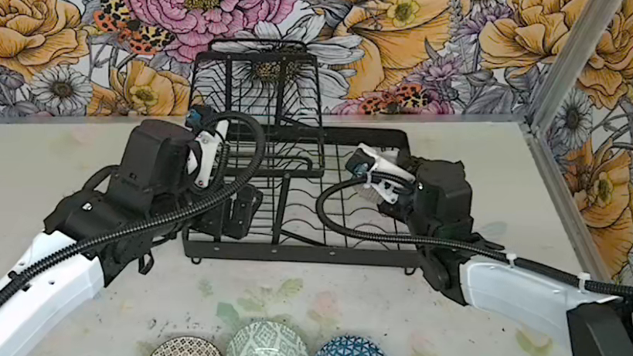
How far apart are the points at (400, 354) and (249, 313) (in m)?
0.245
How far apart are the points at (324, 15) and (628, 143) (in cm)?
57.0
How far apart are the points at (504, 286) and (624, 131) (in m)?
0.593
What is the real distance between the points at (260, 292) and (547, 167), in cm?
67.7
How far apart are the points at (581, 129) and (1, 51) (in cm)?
114.0
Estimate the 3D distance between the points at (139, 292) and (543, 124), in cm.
92.1
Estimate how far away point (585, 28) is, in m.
1.080
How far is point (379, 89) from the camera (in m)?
1.228
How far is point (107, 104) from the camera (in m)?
1.252
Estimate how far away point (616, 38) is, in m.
1.035
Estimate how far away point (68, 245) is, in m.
0.518
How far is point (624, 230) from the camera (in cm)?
101.3
